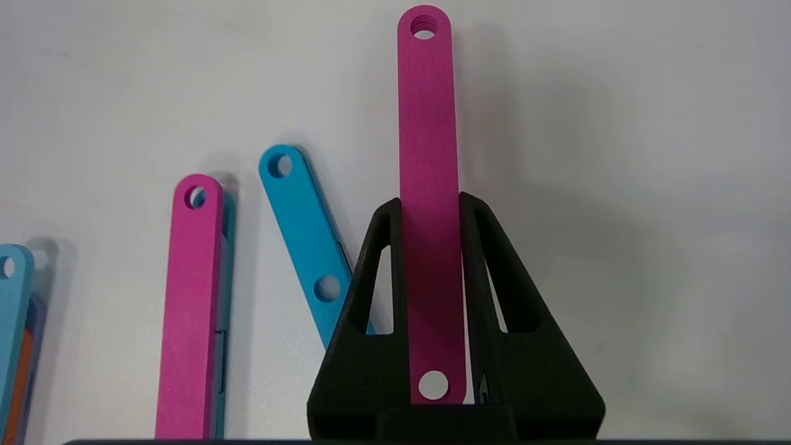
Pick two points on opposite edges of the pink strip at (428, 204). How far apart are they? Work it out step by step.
Actual size ≈ 1.8 cm
Endpoints: (401, 206), (459, 203)
Size in pixels = √((459 - 401)² + (206 - 203)²) = 58 px
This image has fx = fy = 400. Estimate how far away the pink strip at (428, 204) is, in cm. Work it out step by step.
Distance = focal length · actual size / size in pixels = 400 · 1.8 / 58 = 12.4 cm
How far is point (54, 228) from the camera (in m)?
0.177
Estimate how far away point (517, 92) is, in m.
0.150
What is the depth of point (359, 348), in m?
0.081
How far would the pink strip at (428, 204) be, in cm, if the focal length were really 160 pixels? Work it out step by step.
Distance = focal length · actual size / size in pixels = 160 · 1.8 / 58 = 5.0 cm
